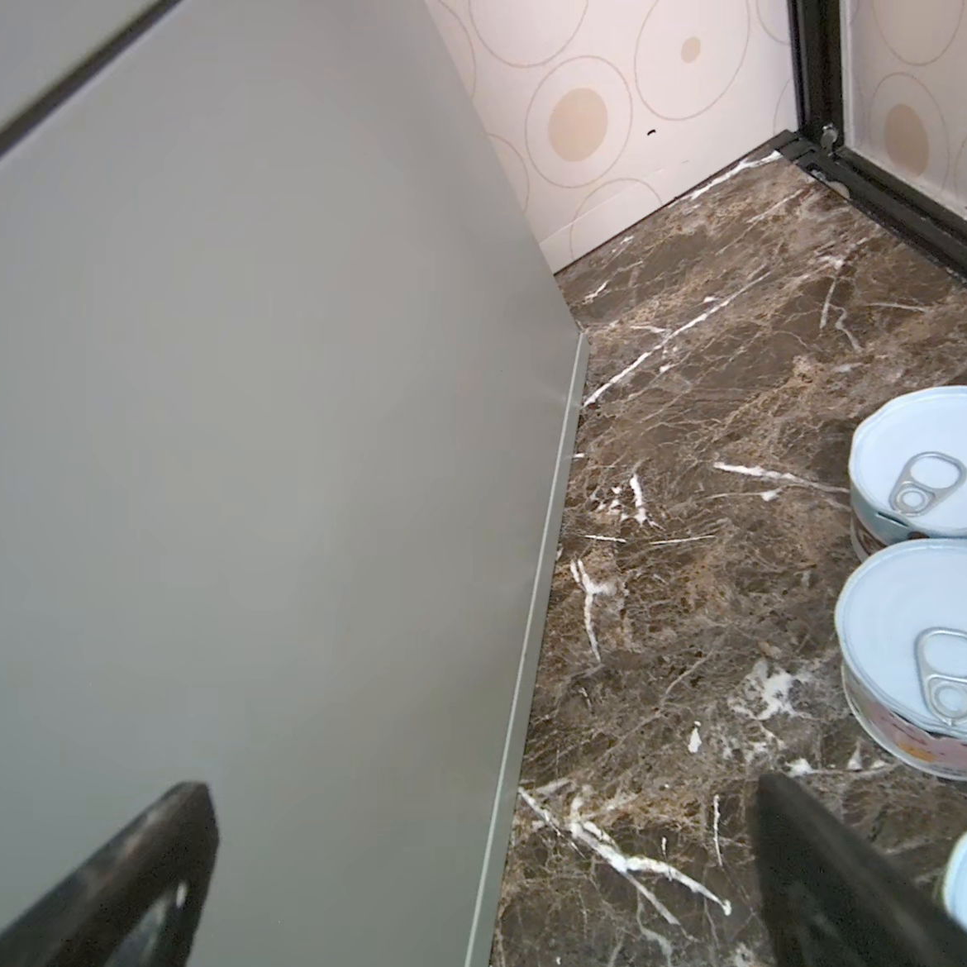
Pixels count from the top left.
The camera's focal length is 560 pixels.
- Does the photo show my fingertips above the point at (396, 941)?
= yes
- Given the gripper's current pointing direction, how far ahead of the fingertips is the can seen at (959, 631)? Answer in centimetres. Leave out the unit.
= 10.2
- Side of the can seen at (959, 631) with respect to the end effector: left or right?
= right
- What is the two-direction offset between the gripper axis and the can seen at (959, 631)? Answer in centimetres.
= 18.3 right, then 5.2 down
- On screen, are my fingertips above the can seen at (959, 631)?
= no
